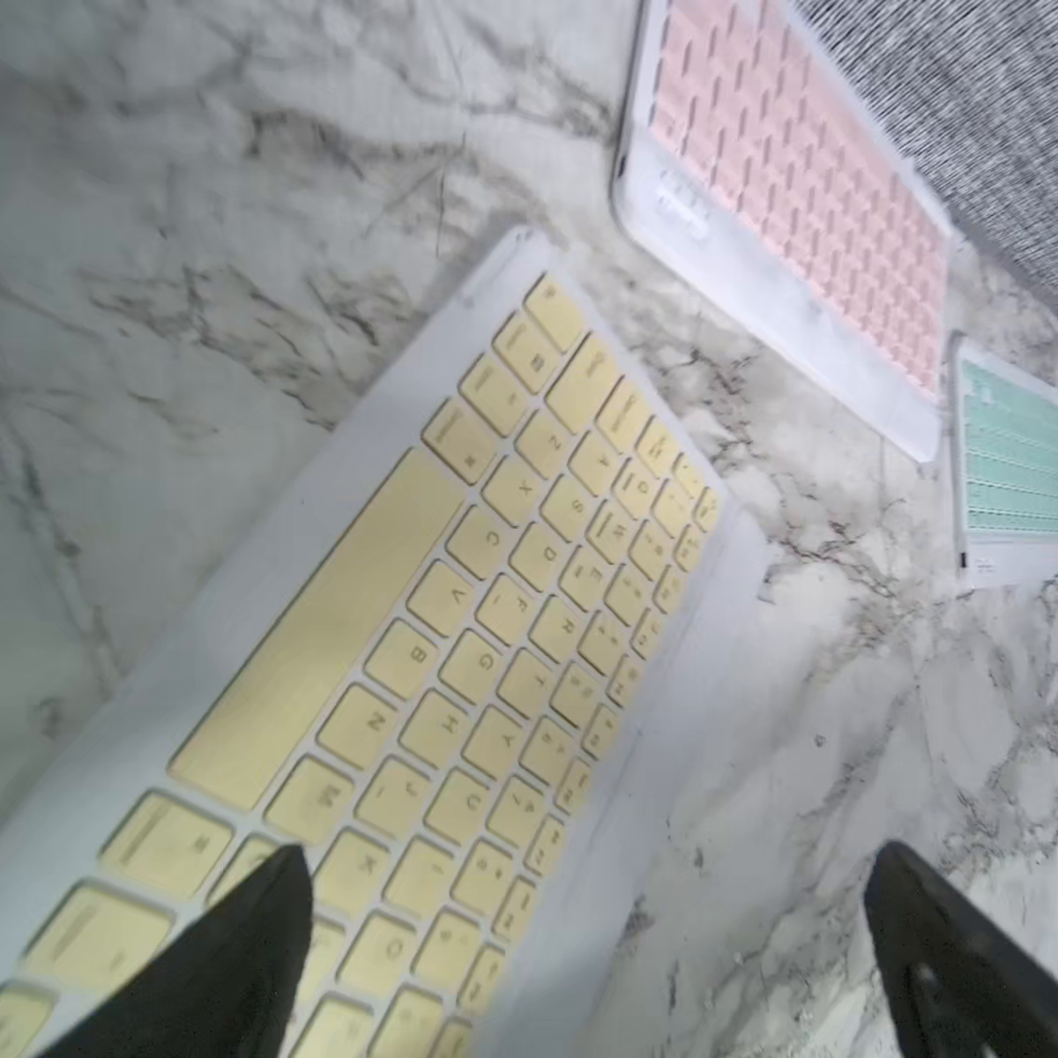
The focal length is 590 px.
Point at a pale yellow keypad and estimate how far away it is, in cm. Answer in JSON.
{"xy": [170, 843], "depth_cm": 11.8}
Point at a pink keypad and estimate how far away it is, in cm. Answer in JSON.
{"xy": [752, 115], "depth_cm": 24.7}
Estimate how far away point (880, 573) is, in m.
0.30
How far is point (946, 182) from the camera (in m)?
0.40
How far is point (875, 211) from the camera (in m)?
0.31
